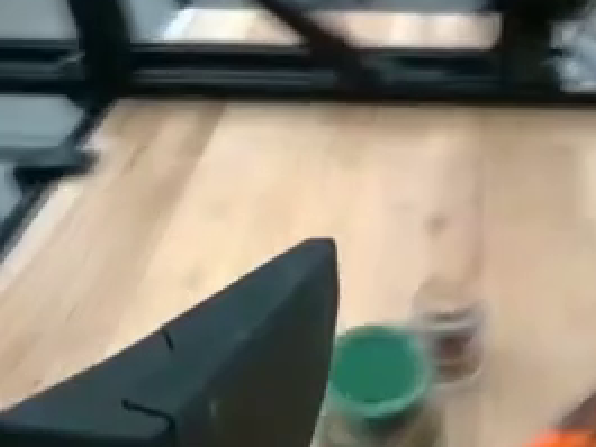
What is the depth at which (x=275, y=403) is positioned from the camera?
0.085 meters

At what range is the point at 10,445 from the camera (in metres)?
0.045

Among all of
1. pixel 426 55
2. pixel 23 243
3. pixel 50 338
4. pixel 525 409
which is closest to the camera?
pixel 525 409

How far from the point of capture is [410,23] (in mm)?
729

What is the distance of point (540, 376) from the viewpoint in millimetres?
402

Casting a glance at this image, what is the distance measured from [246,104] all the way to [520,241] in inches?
11.15

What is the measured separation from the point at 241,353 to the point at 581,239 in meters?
0.450

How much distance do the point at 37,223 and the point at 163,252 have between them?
10.0 cm

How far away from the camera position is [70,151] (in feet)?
1.991

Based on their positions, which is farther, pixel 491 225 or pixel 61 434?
pixel 491 225

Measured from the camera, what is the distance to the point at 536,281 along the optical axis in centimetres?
45.4

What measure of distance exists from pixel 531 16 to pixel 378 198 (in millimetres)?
197

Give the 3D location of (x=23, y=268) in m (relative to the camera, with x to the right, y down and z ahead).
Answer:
(-0.172, 0.027, 0.522)

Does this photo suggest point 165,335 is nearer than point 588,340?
Yes

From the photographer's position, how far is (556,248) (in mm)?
474

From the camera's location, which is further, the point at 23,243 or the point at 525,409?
the point at 23,243

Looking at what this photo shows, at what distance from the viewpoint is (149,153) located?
0.607m

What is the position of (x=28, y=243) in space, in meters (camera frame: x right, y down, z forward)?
(-0.176, 0.011, 0.541)

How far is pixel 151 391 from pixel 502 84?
22.88 inches

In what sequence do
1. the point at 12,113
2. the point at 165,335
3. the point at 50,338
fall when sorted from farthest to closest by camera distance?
the point at 12,113 > the point at 50,338 > the point at 165,335

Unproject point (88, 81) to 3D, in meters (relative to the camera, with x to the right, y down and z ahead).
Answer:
(-0.174, -0.123, 0.665)

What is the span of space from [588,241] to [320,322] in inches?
16.71

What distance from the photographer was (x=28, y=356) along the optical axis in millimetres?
465
